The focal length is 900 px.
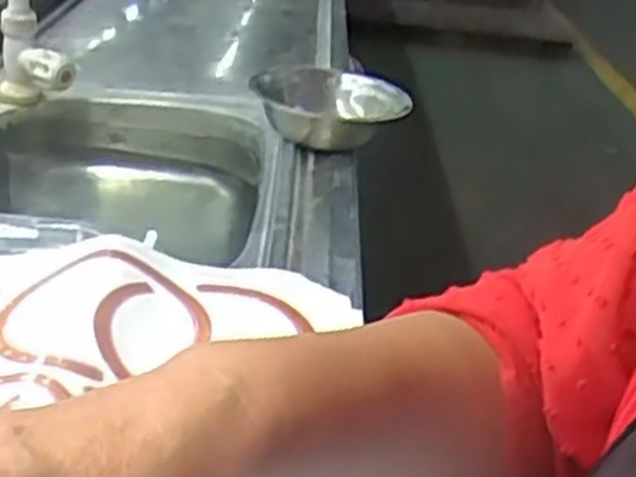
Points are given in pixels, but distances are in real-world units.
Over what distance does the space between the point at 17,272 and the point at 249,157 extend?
0.40 m

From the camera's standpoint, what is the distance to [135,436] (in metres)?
0.24

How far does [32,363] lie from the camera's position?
51.6 cm

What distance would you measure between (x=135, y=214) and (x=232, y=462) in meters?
0.67

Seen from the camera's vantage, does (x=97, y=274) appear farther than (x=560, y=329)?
Yes

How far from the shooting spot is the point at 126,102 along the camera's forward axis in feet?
3.45

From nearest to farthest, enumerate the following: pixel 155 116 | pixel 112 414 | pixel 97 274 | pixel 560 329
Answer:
pixel 112 414 < pixel 560 329 < pixel 97 274 < pixel 155 116

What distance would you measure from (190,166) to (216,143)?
0.130ft

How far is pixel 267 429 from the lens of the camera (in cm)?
25.8

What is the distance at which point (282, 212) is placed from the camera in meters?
0.76

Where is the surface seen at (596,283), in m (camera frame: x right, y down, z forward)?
(0.098, 0.016, 0.319)

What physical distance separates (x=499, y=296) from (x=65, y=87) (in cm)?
71.1

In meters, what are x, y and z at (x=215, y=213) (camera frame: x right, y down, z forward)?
(-0.102, -0.025, 0.896)

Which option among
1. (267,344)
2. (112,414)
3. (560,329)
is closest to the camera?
(112,414)

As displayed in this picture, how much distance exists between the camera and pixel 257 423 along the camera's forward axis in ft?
0.85

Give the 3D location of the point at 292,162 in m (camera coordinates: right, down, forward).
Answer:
(-0.024, -0.072, 0.856)

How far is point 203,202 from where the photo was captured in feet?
2.98

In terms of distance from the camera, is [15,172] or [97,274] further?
[15,172]

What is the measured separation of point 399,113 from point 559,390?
0.63 meters

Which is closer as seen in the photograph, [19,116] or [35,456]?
[35,456]

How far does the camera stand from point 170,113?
3.473 feet

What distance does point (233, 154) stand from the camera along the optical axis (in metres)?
1.03

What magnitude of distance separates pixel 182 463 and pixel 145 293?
0.38 m
